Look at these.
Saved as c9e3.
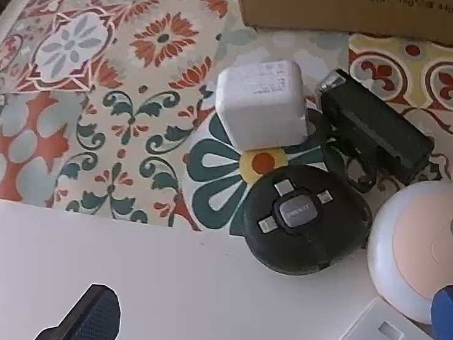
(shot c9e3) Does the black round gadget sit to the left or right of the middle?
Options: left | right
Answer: right
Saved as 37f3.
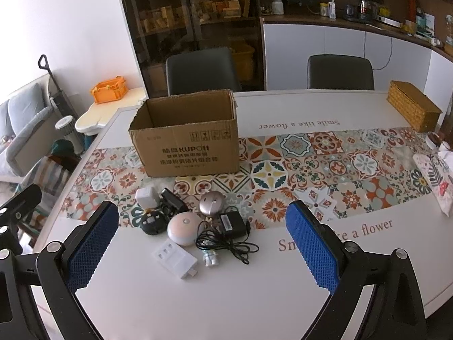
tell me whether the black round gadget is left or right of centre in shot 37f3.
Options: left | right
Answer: left
